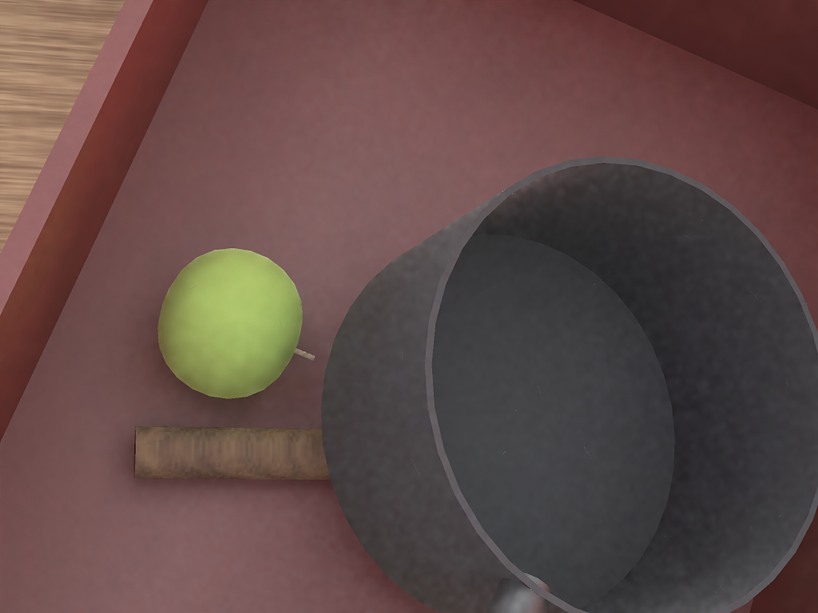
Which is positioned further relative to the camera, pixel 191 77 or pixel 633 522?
pixel 191 77

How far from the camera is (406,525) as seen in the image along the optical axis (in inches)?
25.20

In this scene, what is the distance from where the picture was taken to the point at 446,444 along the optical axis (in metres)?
0.716

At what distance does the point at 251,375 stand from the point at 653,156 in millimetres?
274

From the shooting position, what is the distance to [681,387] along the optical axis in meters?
0.767

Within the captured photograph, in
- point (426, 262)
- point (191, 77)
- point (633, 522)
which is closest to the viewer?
point (426, 262)

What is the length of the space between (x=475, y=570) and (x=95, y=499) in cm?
21.3

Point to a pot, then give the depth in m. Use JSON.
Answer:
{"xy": [579, 402], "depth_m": 0.752}

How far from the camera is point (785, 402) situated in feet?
2.294

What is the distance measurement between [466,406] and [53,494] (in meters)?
0.201

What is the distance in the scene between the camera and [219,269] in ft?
2.321

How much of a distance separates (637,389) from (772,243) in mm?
138

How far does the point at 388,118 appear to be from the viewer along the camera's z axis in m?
0.818

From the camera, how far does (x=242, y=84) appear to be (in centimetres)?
80.7

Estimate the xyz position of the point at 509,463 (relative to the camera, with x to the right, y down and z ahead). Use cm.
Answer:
(4.8, 7.5, 72.8)

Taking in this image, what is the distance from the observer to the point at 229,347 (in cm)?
69.9

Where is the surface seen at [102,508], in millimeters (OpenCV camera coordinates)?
(-147, 97, 732)

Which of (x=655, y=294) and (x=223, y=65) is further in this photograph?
(x=223, y=65)
